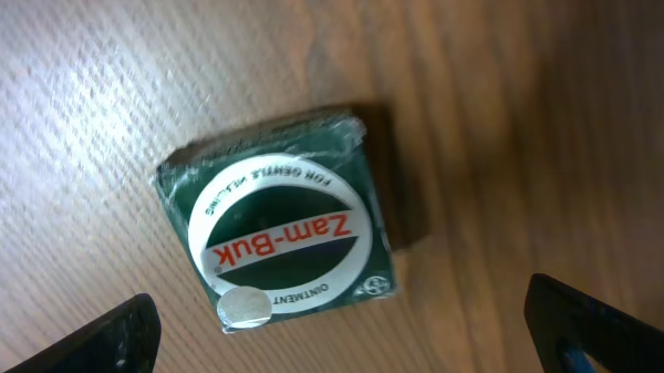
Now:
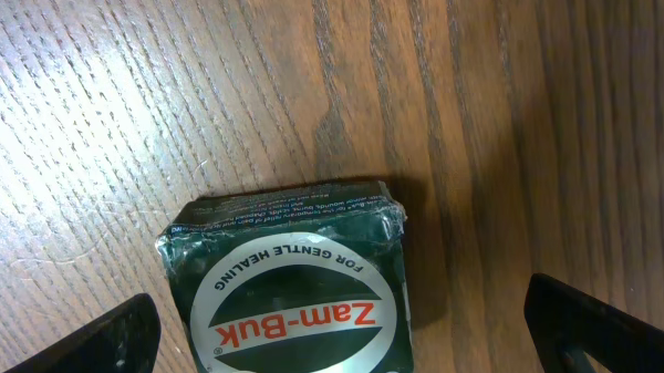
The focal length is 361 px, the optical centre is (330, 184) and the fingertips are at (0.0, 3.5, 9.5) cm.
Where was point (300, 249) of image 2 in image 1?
[273, 170]
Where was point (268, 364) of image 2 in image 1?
[264, 279]
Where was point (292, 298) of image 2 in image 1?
[274, 217]
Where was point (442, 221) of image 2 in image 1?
[431, 140]
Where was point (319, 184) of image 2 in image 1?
[311, 111]
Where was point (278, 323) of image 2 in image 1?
[266, 241]
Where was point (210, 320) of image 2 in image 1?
[206, 242]
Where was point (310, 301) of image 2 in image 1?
[290, 218]
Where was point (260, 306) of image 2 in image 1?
[247, 226]
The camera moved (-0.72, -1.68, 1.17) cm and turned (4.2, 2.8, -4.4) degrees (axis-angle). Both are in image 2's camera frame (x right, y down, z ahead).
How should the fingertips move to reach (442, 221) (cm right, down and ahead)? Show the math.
In image 1: (431, 140)
Lens distortion: small
Without the rotation = (431, 140) rotated by (-4.2, -2.8, 4.4) degrees = (414, 174)
Disparity in y = 174 - 221 = -47 px
Pixels from centre = 174 - 184 = -10 px
Depth = (focal length * move down - pixels from centre * move ahead) / disparity = (361 * (-1.68) - (-10) * 1.17) / (-47) = (-606.48 - (-11.7)) / (-47) = -594.78 / (-47) = 12.7 cm
Right of the camera = (x - centre x) * depth / focal length = (442 - 330) * 12.7 / 361 = 3.9 cm
Down from the camera = (y - centre y) * depth / focal length = (221 - 184) * 12.7 / 361 = 1.3 cm
From the fingertips = (right, down, depth) - fingertips = (3.9, 1.3, 12.7) - (0.0, 3.5, 9.5) = (3.9, -2.2, 3.2) cm
Is that point where the fingertips would close? no
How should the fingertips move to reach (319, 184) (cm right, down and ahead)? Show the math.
In image 1: (311, 111)
Lens distortion: small
Without the rotation = (311, 111) rotated by (-4.2, -2.8, 4.4) degrees = (298, 136)
Disparity in y = 136 - 184 = -48 px
Pixels from centre = 136 - 184 = -48 px
Depth = (focal length * move down - pixels from centre * move ahead) / disparity = (361 * (-1.68) - (-48) * 1.17) / (-48) = (-606.48 - (-56.16)) / (-48) = -550.32 / (-48) = 11.5 cm
Right of the camera = (x - centre x) * depth / focal length = (319 - 330) * 11.5 / 361 = -0.4 cm
Down from the camera = (y - centre y) * depth / focal length = (184 - 184) * 11.5 / 361 = 0.0 cm
From the fingertips = (right, down, depth) - fingertips = (-0.4, 0.0, 11.5) - (0.0, 3.5, 9.5) = (-0.4, -3.5, 2.0) cm
Is that point where the fingertips would close? no
